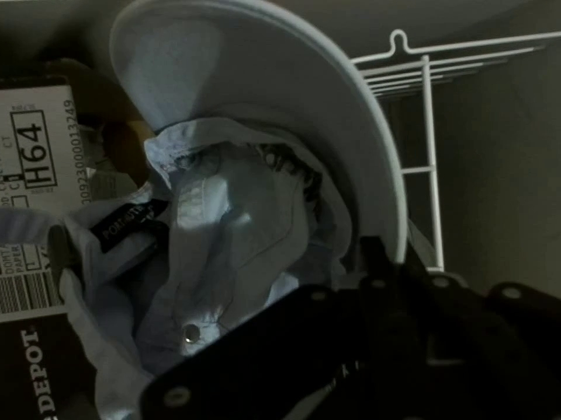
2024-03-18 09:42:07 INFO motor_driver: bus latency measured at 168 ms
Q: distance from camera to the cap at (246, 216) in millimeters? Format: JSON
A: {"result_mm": 198}
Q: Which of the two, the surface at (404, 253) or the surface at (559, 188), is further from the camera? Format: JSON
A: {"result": "surface at (559, 188)"}
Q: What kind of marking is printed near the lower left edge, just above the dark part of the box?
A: It is a barcode made of dark vertical lines.
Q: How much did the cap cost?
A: Can't tell from the photo.
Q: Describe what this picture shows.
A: A pale cap lies upside down beside a printed cardboard box and a white wire rack, with a dark gripper reaching in from the bottom right.
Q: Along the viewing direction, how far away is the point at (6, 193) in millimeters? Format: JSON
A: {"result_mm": 195}
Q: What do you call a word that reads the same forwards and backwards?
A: A word that reads the same both ways is called a palindrome.
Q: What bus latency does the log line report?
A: 168 ms
